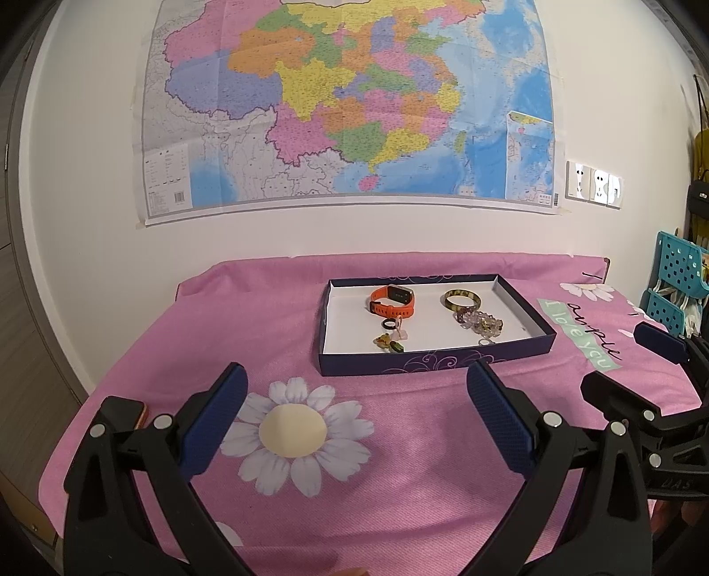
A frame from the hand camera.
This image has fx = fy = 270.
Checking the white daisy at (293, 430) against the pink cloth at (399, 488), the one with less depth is the pink cloth.
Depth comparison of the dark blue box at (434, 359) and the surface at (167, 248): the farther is the surface at (167, 248).
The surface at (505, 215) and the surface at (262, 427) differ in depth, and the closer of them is the surface at (262, 427).
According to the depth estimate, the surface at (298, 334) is 363mm from the camera.
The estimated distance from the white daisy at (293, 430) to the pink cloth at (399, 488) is 109mm.
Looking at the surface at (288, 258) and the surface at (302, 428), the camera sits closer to the surface at (302, 428).
